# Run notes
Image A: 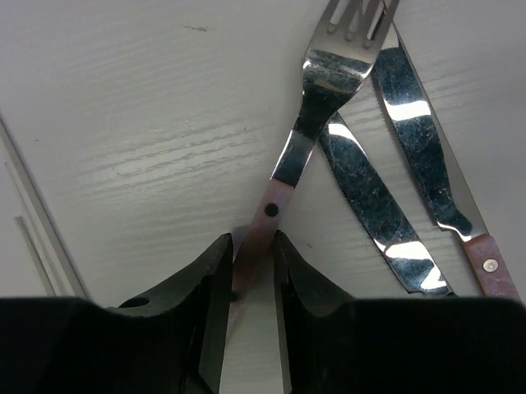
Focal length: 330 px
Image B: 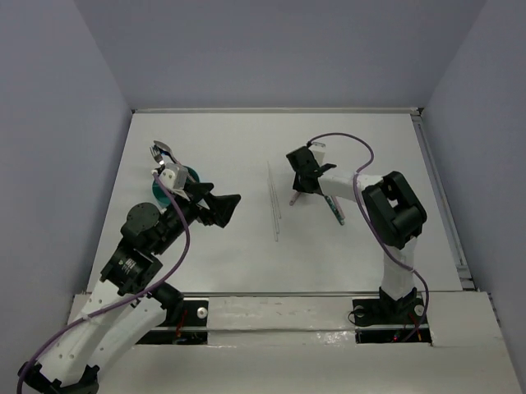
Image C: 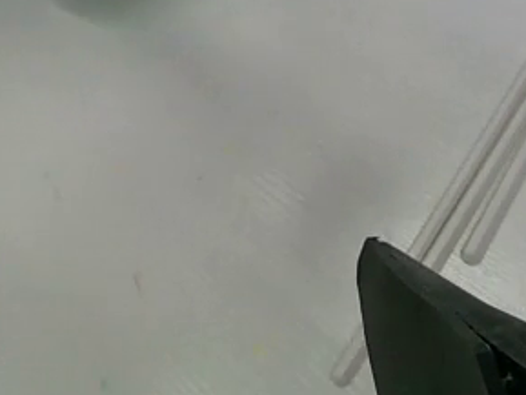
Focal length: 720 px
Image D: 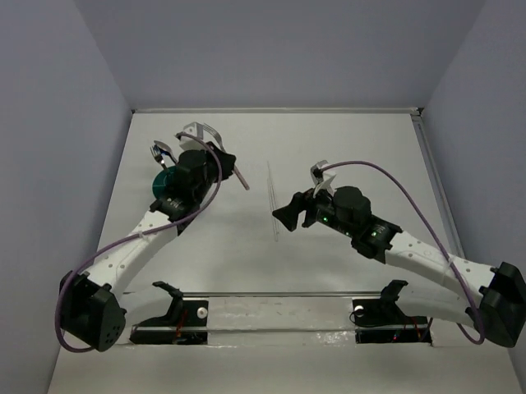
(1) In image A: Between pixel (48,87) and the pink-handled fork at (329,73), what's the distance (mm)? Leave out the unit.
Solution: 129
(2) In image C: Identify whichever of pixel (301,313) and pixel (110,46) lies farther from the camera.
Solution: pixel (110,46)
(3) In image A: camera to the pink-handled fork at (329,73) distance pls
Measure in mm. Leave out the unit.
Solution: 130
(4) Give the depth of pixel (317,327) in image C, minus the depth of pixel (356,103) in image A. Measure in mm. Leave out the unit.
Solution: 202
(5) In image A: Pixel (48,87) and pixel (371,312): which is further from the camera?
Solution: pixel (48,87)
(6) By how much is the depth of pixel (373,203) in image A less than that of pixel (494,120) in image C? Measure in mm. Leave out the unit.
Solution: 201
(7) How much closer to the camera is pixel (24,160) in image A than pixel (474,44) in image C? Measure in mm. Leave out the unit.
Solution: 203
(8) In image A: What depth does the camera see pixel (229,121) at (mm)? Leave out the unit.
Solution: 145
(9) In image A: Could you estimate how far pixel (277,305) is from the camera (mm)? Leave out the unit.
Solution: 144
